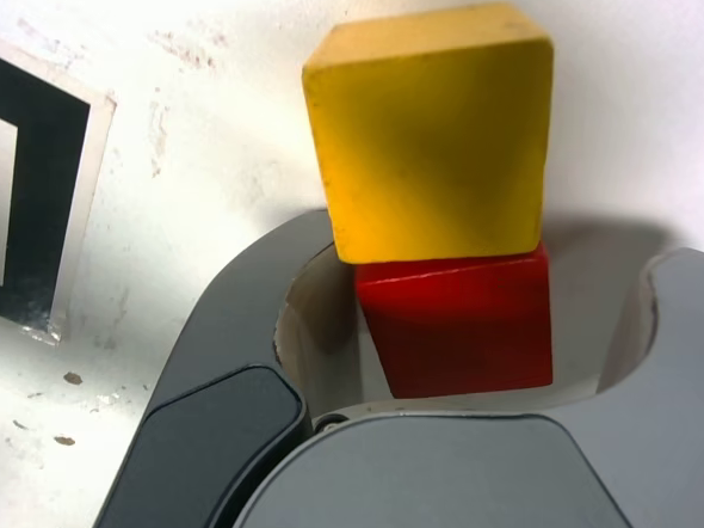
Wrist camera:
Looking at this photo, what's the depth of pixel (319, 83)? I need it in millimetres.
75
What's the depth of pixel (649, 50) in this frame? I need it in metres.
0.105
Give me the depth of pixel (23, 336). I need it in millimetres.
186
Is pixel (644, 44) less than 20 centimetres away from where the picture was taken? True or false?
True
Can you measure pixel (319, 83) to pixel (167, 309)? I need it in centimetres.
12.2
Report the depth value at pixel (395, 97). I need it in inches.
3.0
